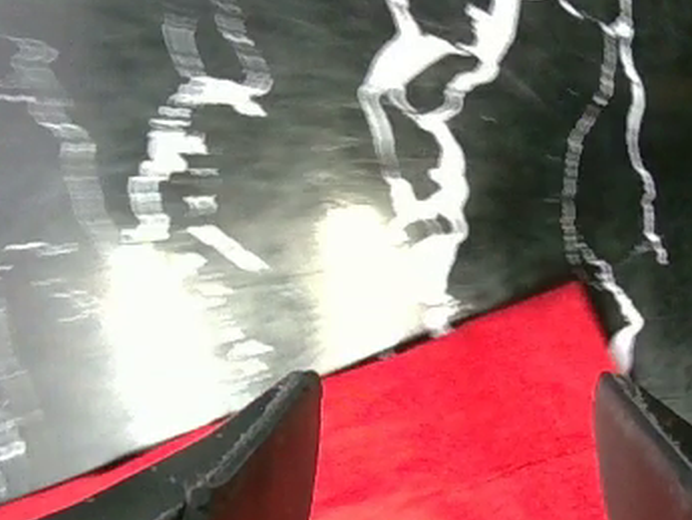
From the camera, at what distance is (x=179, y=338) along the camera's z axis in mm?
206

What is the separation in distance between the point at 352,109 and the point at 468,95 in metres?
0.026

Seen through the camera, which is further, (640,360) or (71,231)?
(71,231)

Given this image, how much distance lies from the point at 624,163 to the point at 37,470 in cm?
18.3

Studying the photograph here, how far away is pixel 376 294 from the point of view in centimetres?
18.4

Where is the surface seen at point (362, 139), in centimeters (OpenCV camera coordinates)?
(0.4, -2.6, 17.5)

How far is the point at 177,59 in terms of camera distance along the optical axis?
0.604ft

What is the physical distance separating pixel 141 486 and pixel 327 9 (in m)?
0.110

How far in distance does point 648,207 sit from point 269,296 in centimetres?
9.1

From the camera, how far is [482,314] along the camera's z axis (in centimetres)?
17.6

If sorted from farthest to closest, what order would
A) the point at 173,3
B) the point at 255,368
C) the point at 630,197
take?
the point at 255,368 > the point at 173,3 > the point at 630,197

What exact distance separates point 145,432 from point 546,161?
129 millimetres

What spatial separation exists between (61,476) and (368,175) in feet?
0.425

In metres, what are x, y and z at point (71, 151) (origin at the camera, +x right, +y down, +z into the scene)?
(-0.065, -0.026, 0.200)

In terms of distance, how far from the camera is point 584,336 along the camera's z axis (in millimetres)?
170

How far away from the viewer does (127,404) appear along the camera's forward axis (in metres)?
0.217

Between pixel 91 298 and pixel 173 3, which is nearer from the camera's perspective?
pixel 173 3

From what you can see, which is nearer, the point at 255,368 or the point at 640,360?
the point at 640,360

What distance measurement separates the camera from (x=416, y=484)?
20.1cm

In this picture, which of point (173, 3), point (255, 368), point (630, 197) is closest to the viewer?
point (630, 197)

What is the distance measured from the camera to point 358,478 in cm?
20.6

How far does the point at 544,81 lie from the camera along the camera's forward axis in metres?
0.158

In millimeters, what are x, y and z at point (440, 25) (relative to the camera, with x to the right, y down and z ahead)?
(20, -48, 162)
